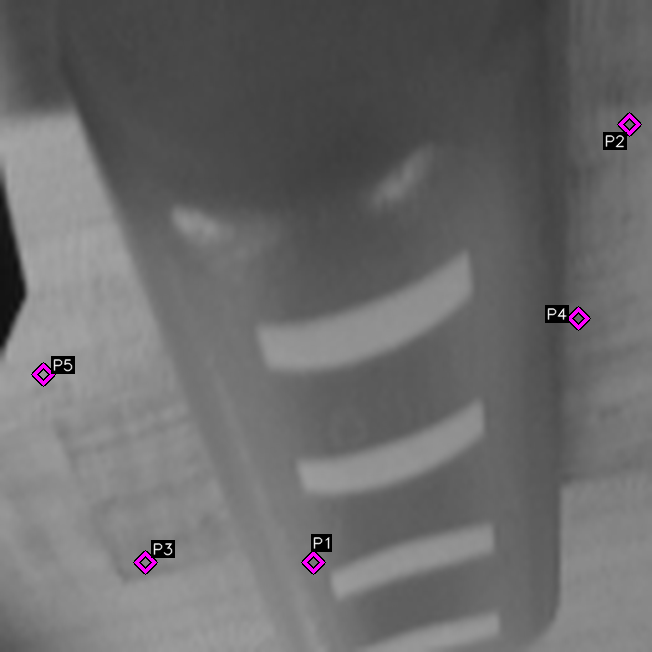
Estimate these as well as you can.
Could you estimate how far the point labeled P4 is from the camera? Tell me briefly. 3.6 inches from the camera.
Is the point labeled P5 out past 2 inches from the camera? yes
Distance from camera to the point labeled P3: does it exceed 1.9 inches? yes
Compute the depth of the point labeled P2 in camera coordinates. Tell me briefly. Its depth is about 3.0 inches.
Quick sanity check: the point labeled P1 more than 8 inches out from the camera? no
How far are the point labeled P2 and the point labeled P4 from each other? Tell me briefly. I'd say 0.9 inches.
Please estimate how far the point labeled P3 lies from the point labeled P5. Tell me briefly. Roughly 1.5 inches.
